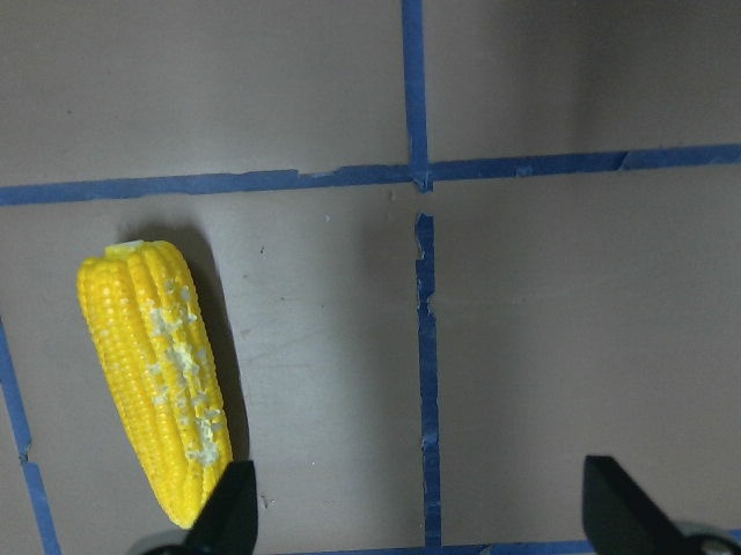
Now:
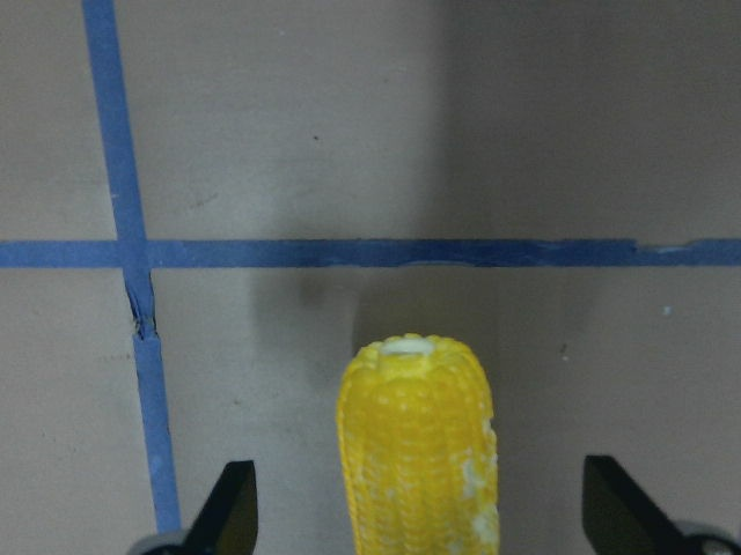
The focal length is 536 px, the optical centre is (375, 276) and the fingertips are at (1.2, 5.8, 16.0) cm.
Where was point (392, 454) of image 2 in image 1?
[102, 307]
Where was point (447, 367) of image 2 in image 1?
[141, 251]
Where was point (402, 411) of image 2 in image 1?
[104, 278]
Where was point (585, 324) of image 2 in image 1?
[274, 231]
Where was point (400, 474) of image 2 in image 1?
[107, 318]
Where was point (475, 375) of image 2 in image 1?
[163, 257]
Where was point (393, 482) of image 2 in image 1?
[105, 325]
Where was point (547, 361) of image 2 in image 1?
[251, 260]
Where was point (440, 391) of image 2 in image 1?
[131, 265]
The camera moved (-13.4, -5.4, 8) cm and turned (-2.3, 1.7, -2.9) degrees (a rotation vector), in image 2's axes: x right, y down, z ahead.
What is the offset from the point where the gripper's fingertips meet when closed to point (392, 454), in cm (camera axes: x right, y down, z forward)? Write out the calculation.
In image 1: (102, 307)
Lens distortion: small
Without the rotation = (102, 307) rotated by (2.3, -1.7, 2.9) degrees = (81, 271)
Parallax in x = 81 - 392 = -311 px
Pixels from centre = 81 - 375 = -294 px
Depth = (focal length · move right - pixels from centre · move ahead) / parallax = (536 · (-13.4) - (-294) · 8) / (-311) = (-7182.4 - (-2352)) / (-311) = -4830.4 / (-311) = 15.5 cm
Right of the camera = (x - centre x) · depth / focal length = (392 - 375) · 15.5 / 536 = 0.5 cm
Down from the camera = (y - centre y) · depth / focal length = (454 - 276) · 15.5 / 536 = 5.1 cm
Offset = (right, down, depth) - fingertips = (0.5, 5.1, 15.5) - (1.2, 5.8, 16.0) = (-0.7, -0.7, -0.5) cm
Would the fingertips close on that exact spot? yes
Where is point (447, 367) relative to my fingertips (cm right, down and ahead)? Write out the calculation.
In image 1: (141, 251)
Lens distortion: small
Without the rotation = (141, 251) rotated by (2.3, -1.7, 2.9) degrees = (123, 216)
Parallax in x = 123 - 447 = -324 px
Pixels from centre = 123 - 375 = -252 px
Depth = (focal length · move right - pixels from centre · move ahead) / parallax = (536 · (-13.4) - (-252) · 8) / (-324) = (-7182.4 - (-2016)) / (-324) = -5166.4 / (-324) = 15.9 cm
Right of the camera = (x - centre x) · depth / focal length = (447 - 375) · 15.9 / 536 = 2.1 cm
Down from the camera = (y - centre y) · depth / focal length = (367 - 276) · 15.9 / 536 = 2.7 cm
Offset = (right, down, depth) - fingertips = (2.1, 2.7, 15.9) - (1.2, 5.8, 16.0) = (0.9, -3.1, -0.1) cm
Would the fingertips close on that exact spot? no
